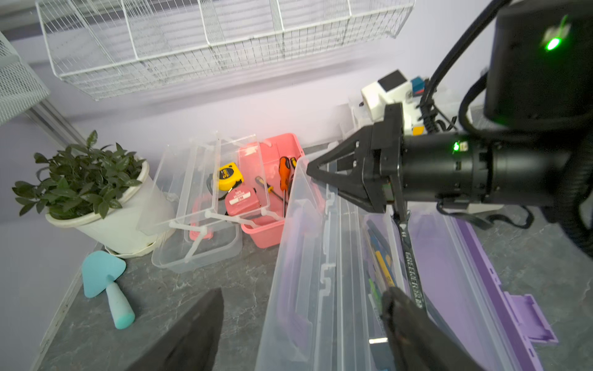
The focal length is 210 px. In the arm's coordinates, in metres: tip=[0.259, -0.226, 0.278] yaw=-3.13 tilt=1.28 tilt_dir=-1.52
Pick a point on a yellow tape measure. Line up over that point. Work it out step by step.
Yellow tape measure: pixel (229, 172)
Where the gripper would land: below the picture
Error right in the picture ≈ -0.167 m
Error up in the picture ≈ 0.295 m
Picture right, in the arm's axes = (cos(yaw), sin(yaw)) = (cos(-3.13), sin(-3.13)) = (-1.000, -0.012)
Picture up, in the arm's axes = (-sin(yaw), cos(yaw)) = (0.012, -1.000)
Move = error right × picture right + error up × picture up = -0.167 × (-1.000, -0.012) + 0.295 × (0.012, -1.000) = (0.171, -0.293) m
Target = tip + move = (0.259, -0.226) + (0.171, -0.293) = (0.430, -0.519) m
Length of the move = √(0.171² + (-0.293)²) = 0.339 m
Lined up already (within 0.02 m)? 0.339 ≥ 0.02, so no
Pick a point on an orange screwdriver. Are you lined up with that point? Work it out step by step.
Orange screwdriver: pixel (283, 172)
Where the gripper would land: below the picture
Error right in the picture ≈ -0.066 m
Error up in the picture ≈ 0.364 m
Picture right, in the arm's axes = (cos(yaw), sin(yaw)) = (cos(-3.13), sin(-3.13)) = (-1.000, -0.012)
Picture up, in the arm's axes = (-sin(yaw), cos(yaw)) = (0.012, -1.000)
Move = error right × picture right + error up × picture up = -0.066 × (-1.000, -0.012) + 0.364 × (0.012, -1.000) = (0.070, -0.363) m
Target = tip + move = (0.259, -0.226) + (0.070, -0.363) = (0.329, -0.589) m
Length of the move = √(0.070² + (-0.363)²) = 0.370 m
Lined up (within 0.02 m)? 0.370 ≥ 0.02, so no
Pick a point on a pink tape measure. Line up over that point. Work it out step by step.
Pink tape measure: pixel (241, 203)
Where the gripper would land: below the picture
Error right in the picture ≈ -0.126 m
Error up in the picture ≈ 0.217 m
Picture right, in the arm's axes = (cos(yaw), sin(yaw)) = (cos(-3.13), sin(-3.13)) = (-1.000, -0.012)
Picture up, in the arm's axes = (-sin(yaw), cos(yaw)) = (0.012, -1.000)
Move = error right × picture right + error up × picture up = -0.126 × (-1.000, -0.012) + 0.217 × (0.012, -1.000) = (0.129, -0.215) m
Target = tip + move = (0.259, -0.226) + (0.129, -0.215) = (0.388, -0.441) m
Length of the move = √(0.129² + (-0.215)²) = 0.251 m
Lined up already (within 0.02 m)? 0.251 ≥ 0.02, so no
